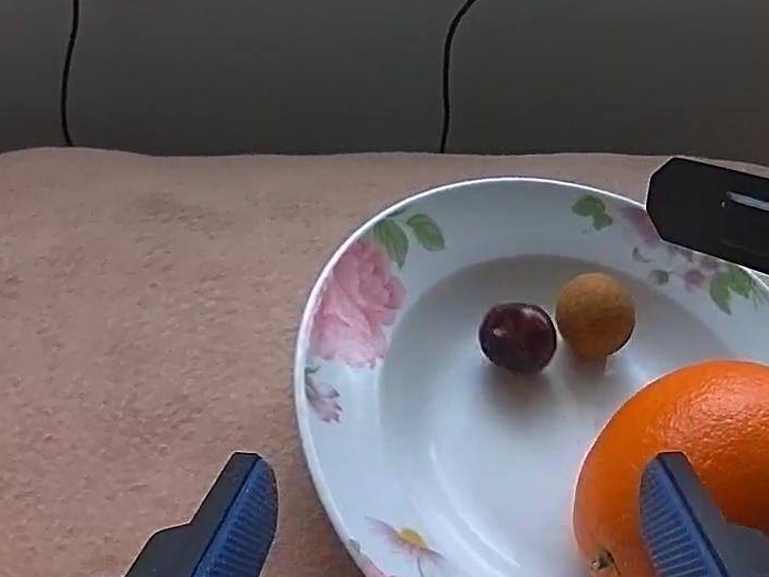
If the goal is to get the small brownish fruit at 596,314 nearer the photo's vertical midline, should I tap its right or left side?
Options: right | left
Answer: right
Hit the small brownish fruit at 596,314 from its left side, as seen in the image: would it move toward the picture's middle?
Options: yes | no
Answer: no
